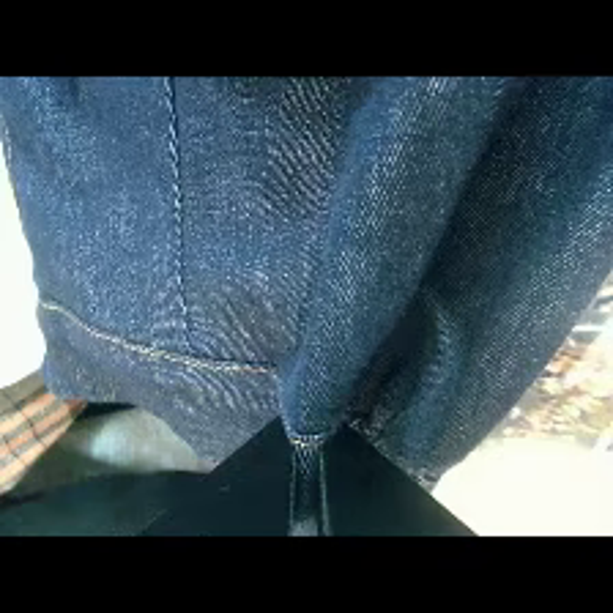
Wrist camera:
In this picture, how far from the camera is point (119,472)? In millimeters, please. 365
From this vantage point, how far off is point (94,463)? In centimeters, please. 36.5
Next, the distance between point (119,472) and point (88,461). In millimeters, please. 18
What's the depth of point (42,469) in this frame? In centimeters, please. 35.4
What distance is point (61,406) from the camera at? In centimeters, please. 34.5
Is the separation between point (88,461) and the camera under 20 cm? No.
